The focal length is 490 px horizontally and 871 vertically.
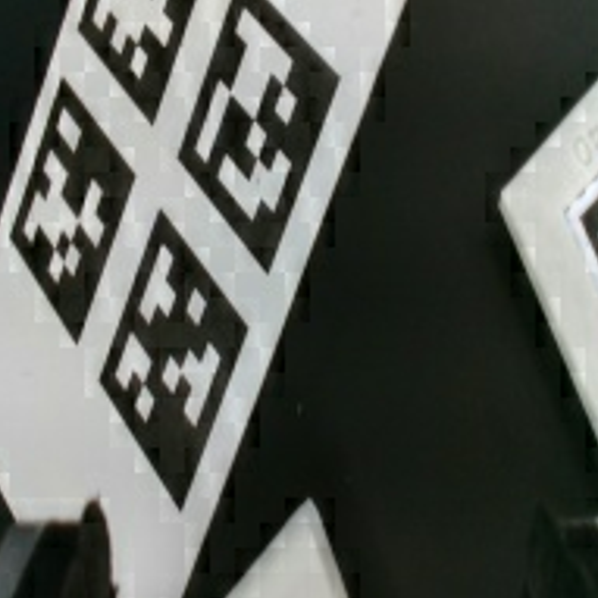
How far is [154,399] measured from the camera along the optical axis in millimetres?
191

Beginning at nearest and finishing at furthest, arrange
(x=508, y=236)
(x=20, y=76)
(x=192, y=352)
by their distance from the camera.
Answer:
1. (x=508, y=236)
2. (x=192, y=352)
3. (x=20, y=76)

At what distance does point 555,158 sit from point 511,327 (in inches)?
1.20

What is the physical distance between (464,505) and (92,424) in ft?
0.468

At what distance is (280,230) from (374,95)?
0.138ft

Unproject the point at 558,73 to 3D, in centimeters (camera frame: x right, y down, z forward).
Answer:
(7.9, -3.8, 15.2)

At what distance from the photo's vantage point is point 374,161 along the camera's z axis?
0.168m

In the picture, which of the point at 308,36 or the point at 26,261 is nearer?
the point at 308,36

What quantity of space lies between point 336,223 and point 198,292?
0.181ft

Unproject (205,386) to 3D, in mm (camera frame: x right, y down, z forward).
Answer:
(-35, 19, 185)

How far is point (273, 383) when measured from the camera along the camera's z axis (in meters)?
0.176

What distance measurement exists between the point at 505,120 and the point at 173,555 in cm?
14.4

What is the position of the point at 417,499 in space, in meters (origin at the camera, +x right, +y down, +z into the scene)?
(0.038, 0.036, 0.159)

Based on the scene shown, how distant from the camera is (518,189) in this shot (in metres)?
0.143

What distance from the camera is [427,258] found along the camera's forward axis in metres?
0.162

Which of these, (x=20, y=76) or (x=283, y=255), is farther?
(x=20, y=76)

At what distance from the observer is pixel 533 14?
154 mm

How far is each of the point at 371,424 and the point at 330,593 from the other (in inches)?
1.30

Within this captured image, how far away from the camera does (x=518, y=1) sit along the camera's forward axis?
0.156 meters

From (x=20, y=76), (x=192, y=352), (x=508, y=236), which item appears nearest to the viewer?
(x=508, y=236)

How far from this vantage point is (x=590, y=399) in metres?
0.136

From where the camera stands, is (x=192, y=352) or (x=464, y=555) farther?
(x=192, y=352)

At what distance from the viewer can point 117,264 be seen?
200 millimetres
